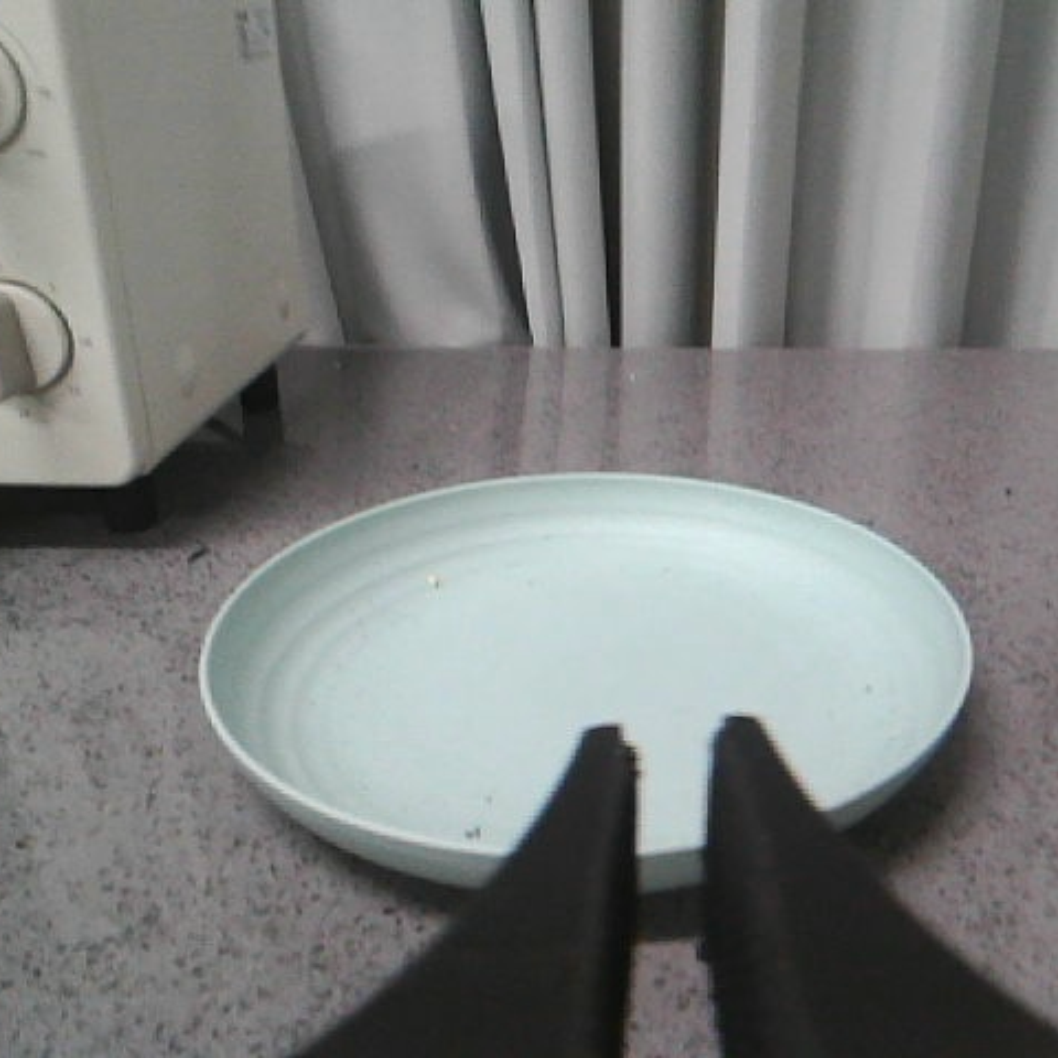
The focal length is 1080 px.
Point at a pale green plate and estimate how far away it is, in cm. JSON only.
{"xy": [411, 671], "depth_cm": 30.6}
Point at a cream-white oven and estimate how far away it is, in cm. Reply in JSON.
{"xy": [135, 287], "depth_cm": 35.8}
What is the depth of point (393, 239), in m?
0.68
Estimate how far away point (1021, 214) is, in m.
0.68
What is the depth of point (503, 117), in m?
0.63
